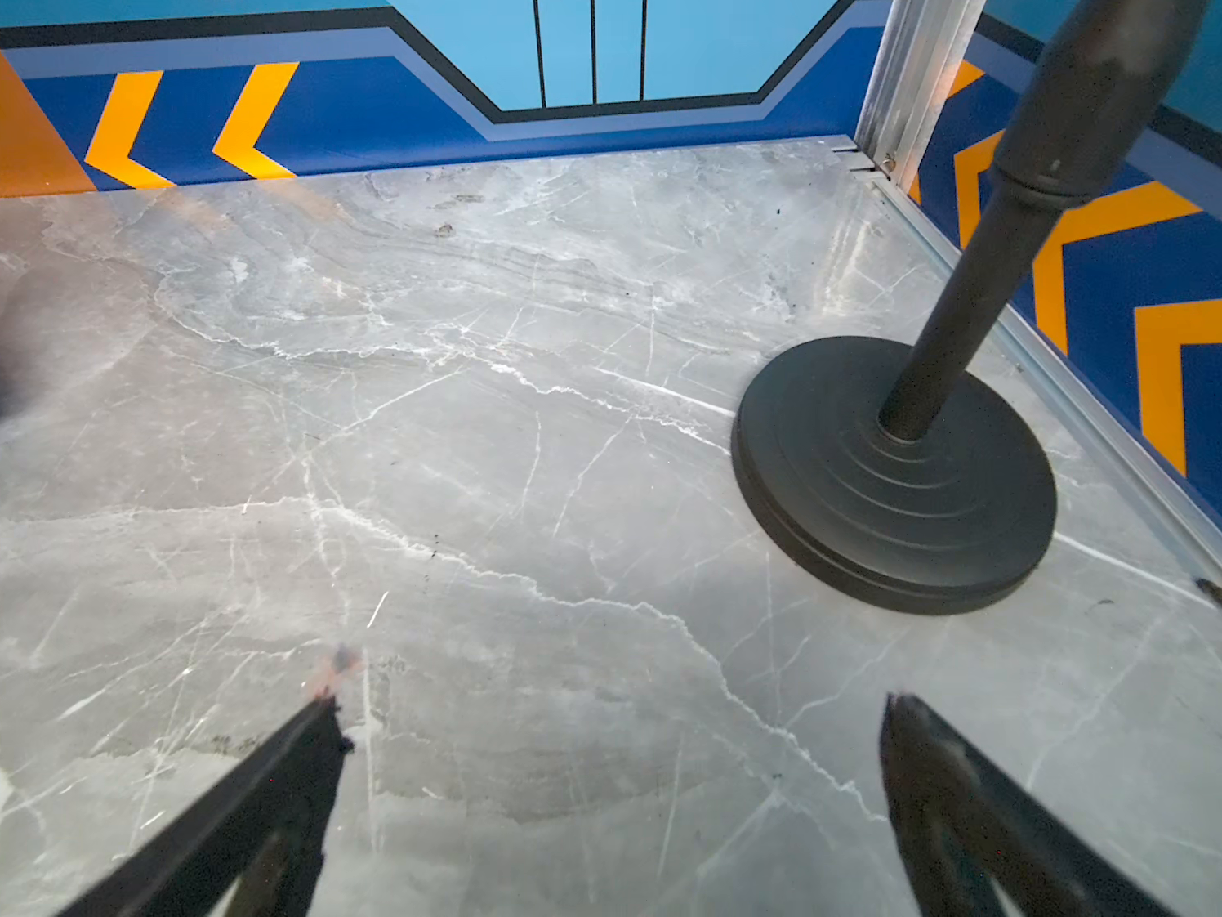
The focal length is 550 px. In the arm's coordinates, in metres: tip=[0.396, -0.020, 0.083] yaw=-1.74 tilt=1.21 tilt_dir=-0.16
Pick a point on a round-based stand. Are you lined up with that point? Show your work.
Round-based stand: pixel (919, 523)
Going straight down, the gripper lands at: (613, 811)
Offset right in the picture ≈ 0.103 m
Offset up in the picture ≈ 0.074 m
Picture right, in the arm's axes = (cos(yaw), sin(yaw)) = (cos(-1.74), sin(-1.74)) = (-0.168, -0.986)
Picture up, in the arm's axes = (-sin(yaw), cos(yaw)) = (0.986, -0.168)
Move = offset right * picture right + offset up * picture up = 0.103 * (-0.168, -0.986) + 0.074 * (0.986, -0.168) = (0.056, -0.114) m
New position = tip + move = (0.396, -0.020) + (0.056, -0.114) = (0.452, -0.134) m
Length of the move = sqrt(0.056^2 + (-0.114)^2) = 0.127 m
Lined up (within 0.02 m)? 0.127 >= 0.02, so no
